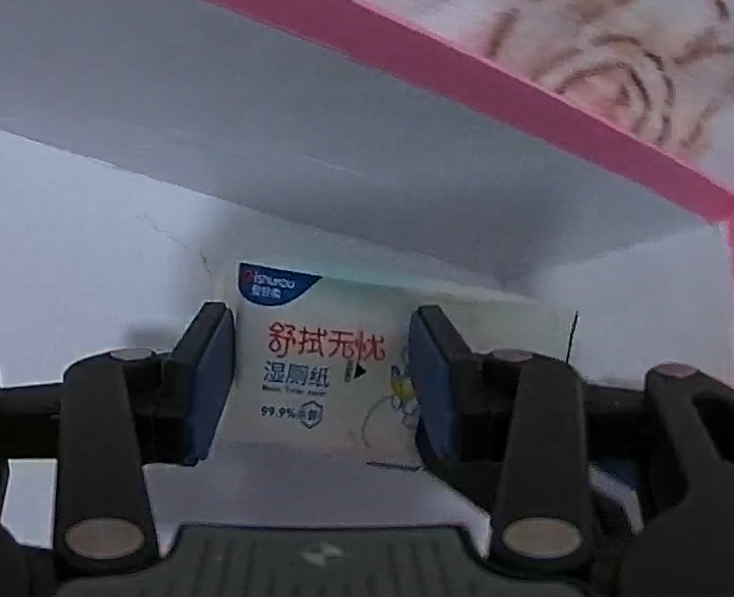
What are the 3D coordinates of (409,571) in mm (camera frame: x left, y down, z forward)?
(-4, 25, 65)

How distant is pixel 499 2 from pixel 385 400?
3.68 inches

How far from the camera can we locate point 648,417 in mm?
97

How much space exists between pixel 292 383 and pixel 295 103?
60 mm

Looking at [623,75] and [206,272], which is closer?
[623,75]

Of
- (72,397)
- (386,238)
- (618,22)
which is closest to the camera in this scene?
(72,397)

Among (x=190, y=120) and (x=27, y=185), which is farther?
(x=27, y=185)

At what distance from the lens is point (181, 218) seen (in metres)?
0.21

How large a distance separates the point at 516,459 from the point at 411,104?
9.6cm

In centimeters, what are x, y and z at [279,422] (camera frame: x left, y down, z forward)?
(1.8, 2.6, 15.1)

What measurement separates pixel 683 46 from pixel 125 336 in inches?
6.95

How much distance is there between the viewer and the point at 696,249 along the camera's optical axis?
0.737 ft

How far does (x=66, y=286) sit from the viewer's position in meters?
0.19

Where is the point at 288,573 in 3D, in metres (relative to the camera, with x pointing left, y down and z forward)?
(0.007, 0.025, 0.064)

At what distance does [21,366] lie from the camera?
185 millimetres

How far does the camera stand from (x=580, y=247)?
0.813ft

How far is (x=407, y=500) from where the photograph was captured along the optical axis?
251 millimetres

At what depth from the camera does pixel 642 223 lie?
224 millimetres

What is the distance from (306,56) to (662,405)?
9.3 centimetres

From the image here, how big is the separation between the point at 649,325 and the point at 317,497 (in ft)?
0.40

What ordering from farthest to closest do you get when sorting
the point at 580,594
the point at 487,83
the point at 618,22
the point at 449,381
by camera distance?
the point at 618,22, the point at 487,83, the point at 449,381, the point at 580,594

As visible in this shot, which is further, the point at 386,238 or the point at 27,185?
the point at 386,238

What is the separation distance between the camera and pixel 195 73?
147 millimetres
